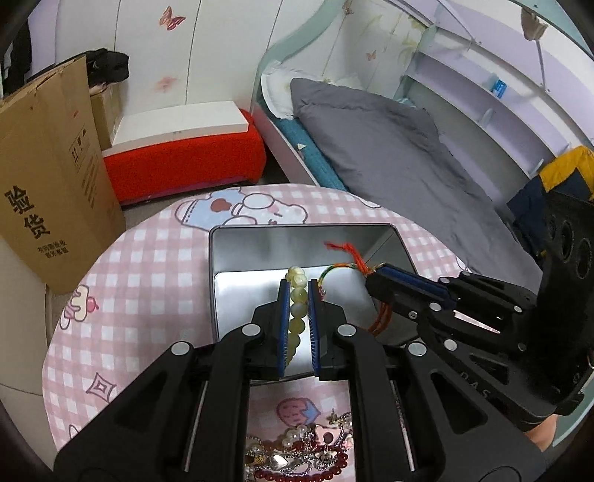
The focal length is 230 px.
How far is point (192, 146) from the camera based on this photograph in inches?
33.18

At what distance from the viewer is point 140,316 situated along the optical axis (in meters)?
0.139

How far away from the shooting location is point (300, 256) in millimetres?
185

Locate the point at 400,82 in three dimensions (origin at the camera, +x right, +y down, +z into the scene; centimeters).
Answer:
(78.3, -113.0, 139.7)

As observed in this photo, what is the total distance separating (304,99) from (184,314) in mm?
1021

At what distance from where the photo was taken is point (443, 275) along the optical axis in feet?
0.828

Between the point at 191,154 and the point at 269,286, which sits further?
the point at 191,154

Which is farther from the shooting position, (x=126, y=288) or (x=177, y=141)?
(x=177, y=141)

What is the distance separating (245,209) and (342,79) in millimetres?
1395

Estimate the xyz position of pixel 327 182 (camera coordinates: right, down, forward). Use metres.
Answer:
(0.095, -0.156, 0.766)

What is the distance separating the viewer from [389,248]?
18.2 centimetres

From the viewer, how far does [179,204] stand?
0.700ft

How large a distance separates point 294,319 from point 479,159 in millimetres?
1602

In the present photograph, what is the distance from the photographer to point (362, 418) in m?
0.041

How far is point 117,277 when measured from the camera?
149 millimetres

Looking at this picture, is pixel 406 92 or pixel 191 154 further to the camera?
pixel 406 92

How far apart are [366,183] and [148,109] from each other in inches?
43.32

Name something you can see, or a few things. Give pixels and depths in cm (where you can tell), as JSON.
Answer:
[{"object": "round tabletop", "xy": [123, 296], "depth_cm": 14.2}, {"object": "pale yellow bead bracelet", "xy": [297, 296]}, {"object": "metal tin", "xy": [230, 259], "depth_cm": 16.6}, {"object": "cord", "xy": [358, 255]}]
